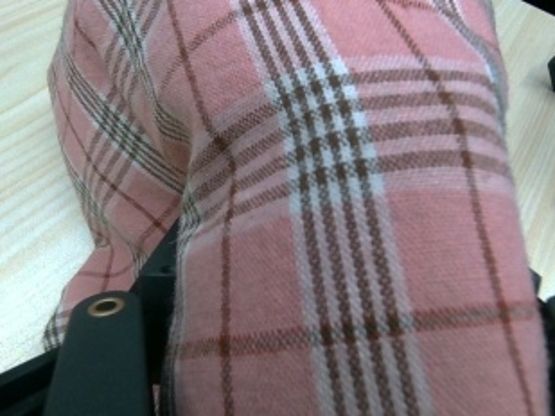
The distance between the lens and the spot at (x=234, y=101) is 6.5 cm.
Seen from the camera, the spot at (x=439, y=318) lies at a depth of 4.8 cm.
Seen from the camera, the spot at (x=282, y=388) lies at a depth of 5.2 cm.
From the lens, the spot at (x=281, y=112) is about 6.1 cm away.
